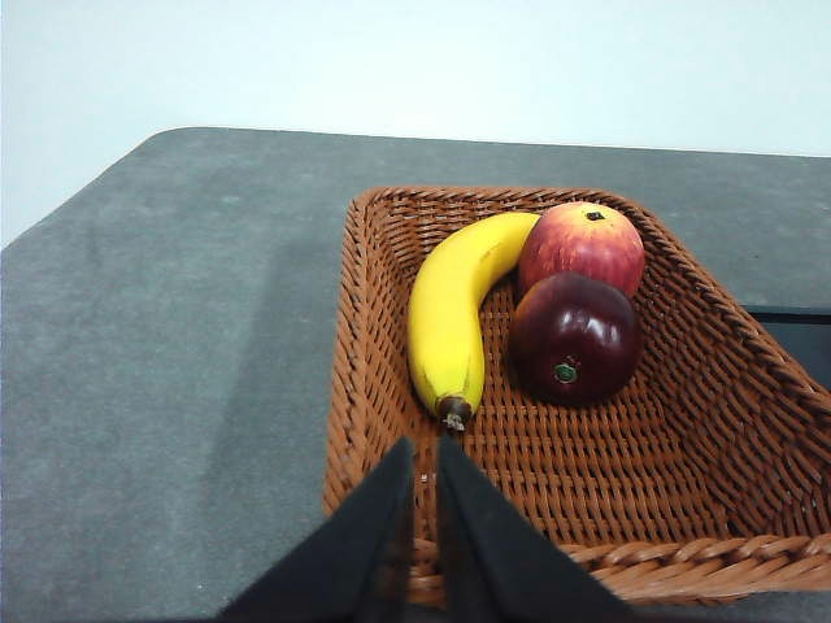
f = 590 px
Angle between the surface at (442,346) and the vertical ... 83°
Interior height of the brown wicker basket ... 2 in
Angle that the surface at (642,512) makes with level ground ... 2°
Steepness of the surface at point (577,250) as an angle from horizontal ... 42°
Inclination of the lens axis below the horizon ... 33°
